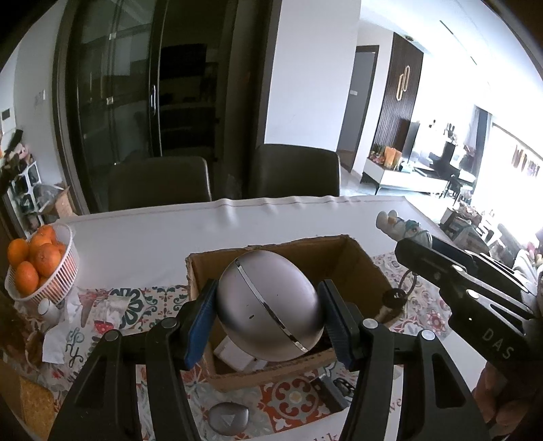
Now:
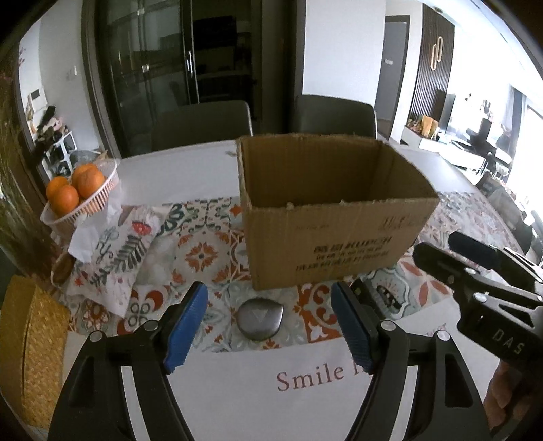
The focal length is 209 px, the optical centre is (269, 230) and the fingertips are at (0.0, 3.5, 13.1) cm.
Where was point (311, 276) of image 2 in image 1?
[272, 375]
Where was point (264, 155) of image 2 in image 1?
[216, 268]
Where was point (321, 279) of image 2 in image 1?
[282, 376]
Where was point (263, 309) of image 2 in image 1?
[230, 413]
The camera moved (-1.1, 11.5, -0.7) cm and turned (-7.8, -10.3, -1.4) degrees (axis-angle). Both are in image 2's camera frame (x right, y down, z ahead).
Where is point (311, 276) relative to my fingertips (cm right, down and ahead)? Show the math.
In image 1: (272, 375)
Lens distortion: too large to triangulate
Depth by eye ≈ 26.2 cm
Right of the camera ≈ 5.5 cm
Down from the camera ≈ 6.0 cm
From the fingertips = (right, down, depth) − fingertips = (5.5, 6.0, 26.2) − (0.0, 3.5, 13.1) = (5.5, 2.5, 13.1) cm
Between the fingers? no
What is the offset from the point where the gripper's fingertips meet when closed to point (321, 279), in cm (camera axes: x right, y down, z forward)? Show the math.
In image 1: (282, 376)
Lens distortion: too large to triangulate
Depth by eye ≈ 27.4 cm
Right of the camera ≈ 7.1 cm
Down from the camera ≈ 6.6 cm
From the fingertips = (right, down, depth) − fingertips = (7.1, 6.6, 27.4) − (0.0, 3.5, 13.1) = (7.1, 3.1, 14.3) cm
Between the fingers? no
